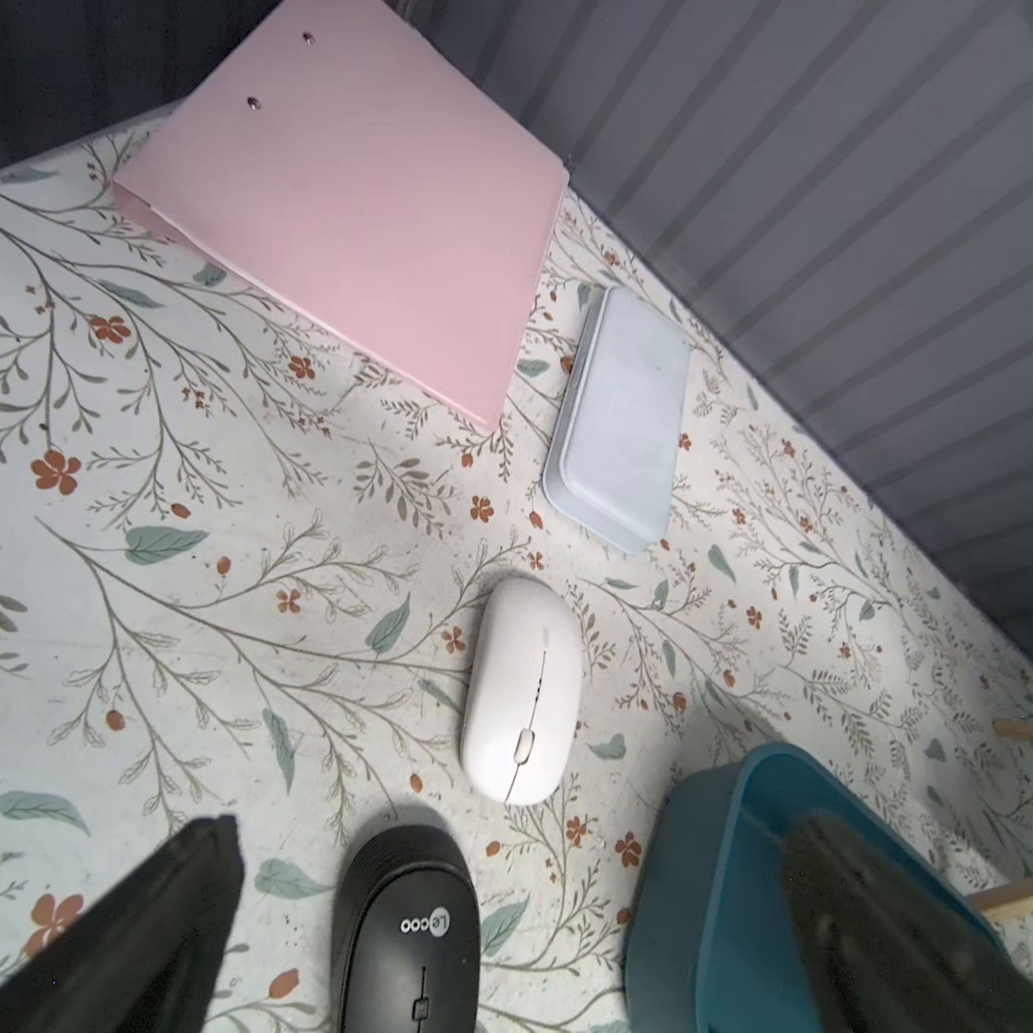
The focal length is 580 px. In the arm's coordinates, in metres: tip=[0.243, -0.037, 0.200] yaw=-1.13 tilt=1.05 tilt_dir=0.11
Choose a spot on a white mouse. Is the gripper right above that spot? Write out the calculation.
White mouse: pixel (531, 651)
Spot straight below the gripper: (281, 846)
Error right in the picture ≈ 0.104 m
Error up in the picture ≈ 0.082 m
Picture right, in the arm's axes = (cos(yaw), sin(yaw)) = (cos(-1.13), sin(-1.13)) = (0.427, -0.904)
Picture up, in the arm's axes = (-sin(yaw), cos(yaw)) = (0.904, 0.427)
Move = error right × picture right + error up × picture up = 0.104 × (0.427, -0.904) + 0.082 × (0.904, 0.427) = (0.119, -0.059) m
Goal = tip + move = (0.243, -0.037) + (0.119, -0.059) = (0.362, -0.096) m
Distance to move = √(0.119² + (-0.059)²) = 0.133 m
Lined up (within 0.02 m)? 0.133 ≥ 0.02, so no
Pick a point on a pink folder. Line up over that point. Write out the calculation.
Pink folder: pixel (336, 170)
Spot straight below the gripper: (281, 846)
Error right in the picture ≈ -0.033 m, ignoring height (the point only appears right of the landing spot because of the viewpoint)
Error up in the picture ≈ 0.365 m
Picture right, in the arm's axes = (cos(yaw), sin(yaw)) = (cos(-1.13), sin(-1.13)) = (0.427, -0.904)
Picture up, in the arm's axes = (-sin(yaw), cos(yaw)) = (0.904, 0.427)
Move = error right × picture right + error up × picture up = -0.033 × (0.427, -0.904) + 0.365 × (0.904, 0.427) = (0.316, 0.186) m
Goal = tip + move = (0.243, -0.037) + (0.316, 0.186) = (0.559, 0.149) m
Distance to move = √(0.316² + 0.186²) = 0.367 m
Lined up to begin with (within 0.02 m)? 0.367 ≥ 0.02, so no
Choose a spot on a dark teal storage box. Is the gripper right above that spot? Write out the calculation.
Dark teal storage box: pixel (703, 955)
Spot straight below the gripper: (281, 846)
Error right in the picture ≈ 0.166 m
Error up in the picture ≈ -0.040 m
Picture right, in the arm's axes = (cos(yaw), sin(yaw)) = (cos(-1.13), sin(-1.13)) = (0.427, -0.904)
Picture up, in the arm's axes = (-sin(yaw), cos(yaw)) = (0.904, 0.427)
Move = error right × picture right + error up × picture up = 0.166 × (0.427, -0.904) + (-0.040) × (0.904, 0.427) = (0.035, -0.167) m
Goal = tip + move = (0.243, -0.037) + (0.035, -0.167) = (0.278, -0.204) m
Distance to move = √(0.035² + (-0.167)²) = 0.171 m
Lined up (within 0.02 m)? 0.171 ≥ 0.02, so no
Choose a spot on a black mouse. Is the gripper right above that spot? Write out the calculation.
Black mouse: pixel (405, 906)
Spot straight below the gripper: (281, 846)
Error right in the picture ≈ 0.045 m
Error up in the picture ≈ -0.020 m
Picture right, in the arm's axes = (cos(yaw), sin(yaw)) = (cos(-1.13), sin(-1.13)) = (0.427, -0.904)
Picture up, in the arm's axes = (-sin(yaw), cos(yaw)) = (0.904, 0.427)
Move = error right × picture right + error up × picture up = 0.045 × (0.427, -0.904) + (-0.020) × (0.904, 0.427) = (0.001, -0.049) m
Goal = tip + move = (0.243, -0.037) + (0.001, -0.049) = (0.244, -0.086) m
Distance to move = √(0.001² + (-0.049)²) = 0.049 m
Lined up (within 0.02 m)? 0.049 ≥ 0.02, so no
